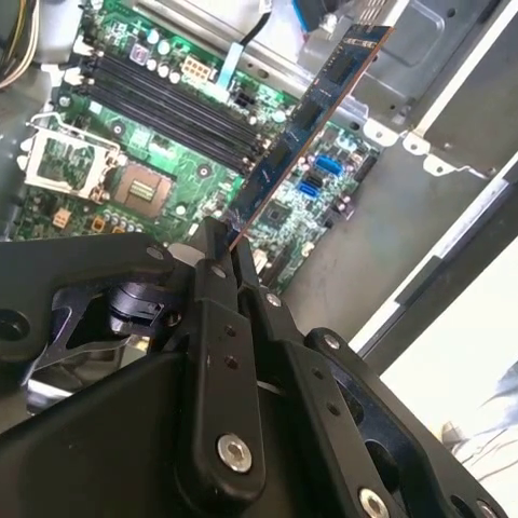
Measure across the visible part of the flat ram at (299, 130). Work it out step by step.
Actual span ≈ 8.0 cm
Edges: (230, 229), (373, 26)
Apparent span = √((373 - 230)² + (229 - 26)²) = 248 px
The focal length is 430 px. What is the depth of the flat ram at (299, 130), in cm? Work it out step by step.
Distance = focal length × actual span / apparent span = 430 × 8.0 / 248 = 13.9 cm
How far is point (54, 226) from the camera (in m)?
0.375
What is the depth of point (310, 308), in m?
0.355
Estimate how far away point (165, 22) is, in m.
0.304
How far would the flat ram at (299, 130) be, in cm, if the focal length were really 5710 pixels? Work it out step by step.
Distance = focal length × actual span / apparent span = 5710 × 8.0 / 248 = 184.2 cm
